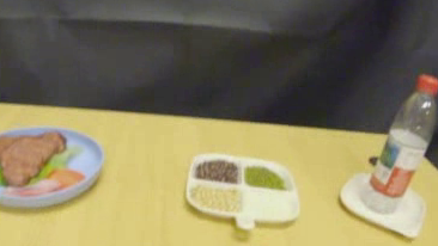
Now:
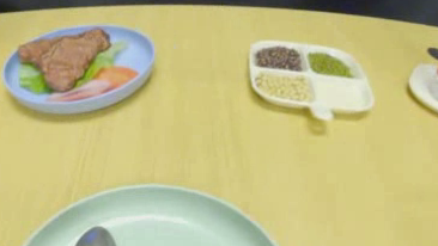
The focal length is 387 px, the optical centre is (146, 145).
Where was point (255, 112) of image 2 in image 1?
[185, 220]
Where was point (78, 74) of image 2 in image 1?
[32, 172]
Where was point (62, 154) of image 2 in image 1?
[7, 242]
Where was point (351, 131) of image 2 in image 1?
[274, 239]
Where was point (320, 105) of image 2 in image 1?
[245, 216]
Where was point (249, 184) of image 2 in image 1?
out of view
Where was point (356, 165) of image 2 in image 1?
out of view
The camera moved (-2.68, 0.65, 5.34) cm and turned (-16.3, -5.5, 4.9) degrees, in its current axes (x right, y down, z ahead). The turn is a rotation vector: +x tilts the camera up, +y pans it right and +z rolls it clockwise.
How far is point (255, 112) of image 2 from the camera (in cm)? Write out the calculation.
Match in image 1: (185, 220)
Lens distortion: too large to triangulate
Depth ≈ 43.5 cm
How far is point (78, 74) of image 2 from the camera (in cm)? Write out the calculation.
Match in image 1: (32, 172)
Lens distortion: too large to triangulate
Depth ≈ 48.4 cm
